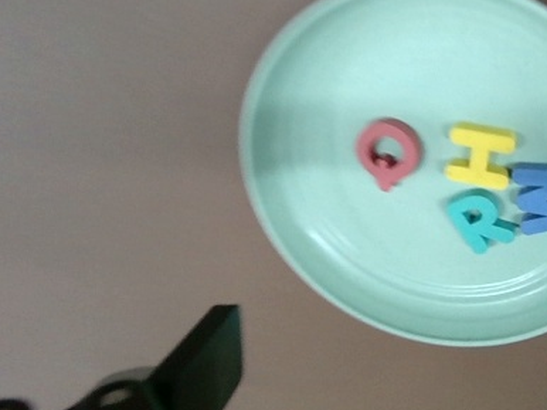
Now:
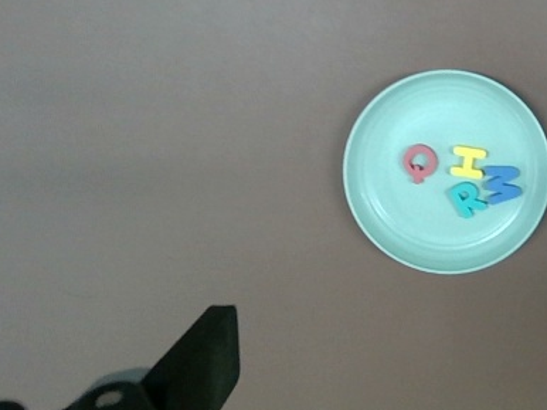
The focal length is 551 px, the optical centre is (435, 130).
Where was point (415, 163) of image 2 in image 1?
[382, 153]
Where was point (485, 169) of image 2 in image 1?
[514, 170]
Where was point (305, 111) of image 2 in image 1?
[181, 49]
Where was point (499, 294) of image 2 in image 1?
[538, 365]
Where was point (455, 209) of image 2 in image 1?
[458, 236]
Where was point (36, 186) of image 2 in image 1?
out of view
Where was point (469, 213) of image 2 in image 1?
[485, 246]
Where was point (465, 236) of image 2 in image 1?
[476, 280]
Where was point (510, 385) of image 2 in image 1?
out of view
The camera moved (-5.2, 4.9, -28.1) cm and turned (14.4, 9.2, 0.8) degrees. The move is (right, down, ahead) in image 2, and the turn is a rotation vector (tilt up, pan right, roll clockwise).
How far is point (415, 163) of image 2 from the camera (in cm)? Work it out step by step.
In image 1: (382, 153)
Lens distortion: small
Without the rotation = (382, 153) rotated by (-14.4, -9.2, -0.8) degrees = (287, 301)
Shift in y = 301 − 163 = 138 px
Pixels from centre = 301 − 130 = 171 px
Depth = (focal length × move down − pixels from centre × move ahead) ÷ shift = (551 × 4.9 − 171 × (-28.1)) ÷ 138 = (2699.9 − (-4805.1)) ÷ 138 = 7505 ÷ 138 = 54.4 cm
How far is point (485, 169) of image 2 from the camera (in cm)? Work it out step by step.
In image 1: (514, 170)
Lens distortion: small
Without the rotation = (514, 170) rotated by (-14.4, -9.2, -0.8) degrees = (428, 313)
Shift in y = 313 − 169 = 144 px
Pixels from centre = 313 − 130 = 183 px
Depth = (focal length × move down − pixels from centre × move ahead) ÷ shift = (551 × 4.9 − 183 × (-28.1)) ÷ 144 = (2699.9 − (-5142.3)) ÷ 144 = 7842.2 ÷ 144 = 54.5 cm
